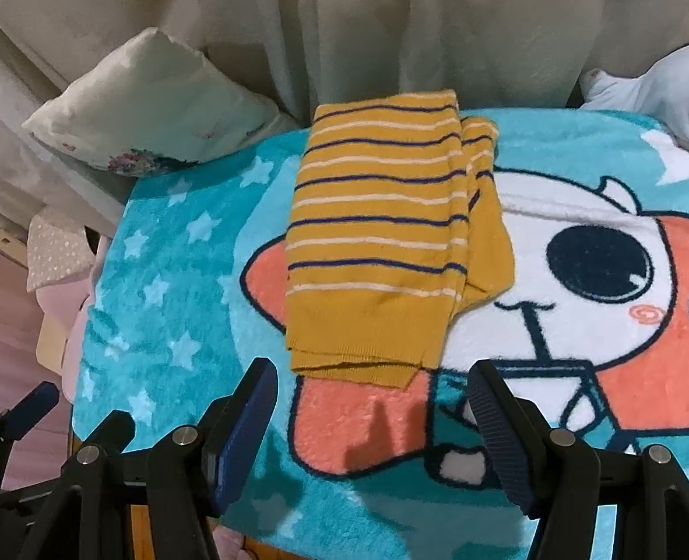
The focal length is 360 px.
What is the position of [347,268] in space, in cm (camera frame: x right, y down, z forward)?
(0.2, -0.9, 28.0)

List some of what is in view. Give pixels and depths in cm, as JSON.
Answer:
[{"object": "half-folded sweater", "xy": [378, 241], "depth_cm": 27.7}]

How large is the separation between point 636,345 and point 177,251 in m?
0.505

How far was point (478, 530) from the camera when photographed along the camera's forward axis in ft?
0.690

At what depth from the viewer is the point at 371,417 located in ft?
0.907

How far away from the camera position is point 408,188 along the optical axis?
282 mm

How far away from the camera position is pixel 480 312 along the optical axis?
0.276 meters

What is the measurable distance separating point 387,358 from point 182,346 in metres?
0.243

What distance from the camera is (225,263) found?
39.0 cm

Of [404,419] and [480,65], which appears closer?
[404,419]

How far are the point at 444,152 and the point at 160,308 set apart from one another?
14.37 inches

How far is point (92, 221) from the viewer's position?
0.691 meters

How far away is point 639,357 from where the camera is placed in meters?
0.208

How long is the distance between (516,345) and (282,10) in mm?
392

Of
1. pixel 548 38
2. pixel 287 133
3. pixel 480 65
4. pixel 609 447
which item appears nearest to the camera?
pixel 609 447

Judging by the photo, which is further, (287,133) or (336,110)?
(287,133)

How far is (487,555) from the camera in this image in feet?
0.650

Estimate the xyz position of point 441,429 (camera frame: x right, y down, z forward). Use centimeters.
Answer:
(7.3, 11.7, 25.4)
